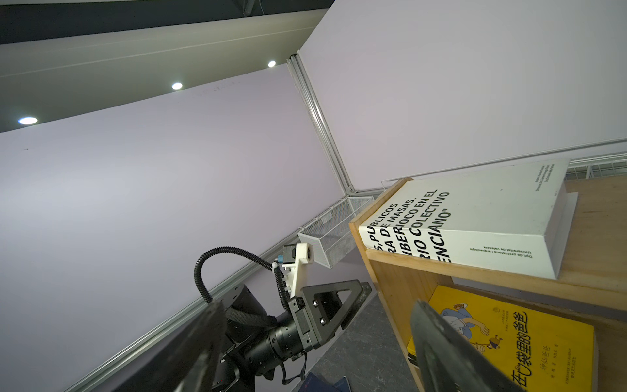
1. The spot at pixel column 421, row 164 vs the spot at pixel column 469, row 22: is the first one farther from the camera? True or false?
True
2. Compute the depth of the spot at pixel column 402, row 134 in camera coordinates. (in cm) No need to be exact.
65 cm
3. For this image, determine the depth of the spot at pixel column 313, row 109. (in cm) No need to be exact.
87 cm
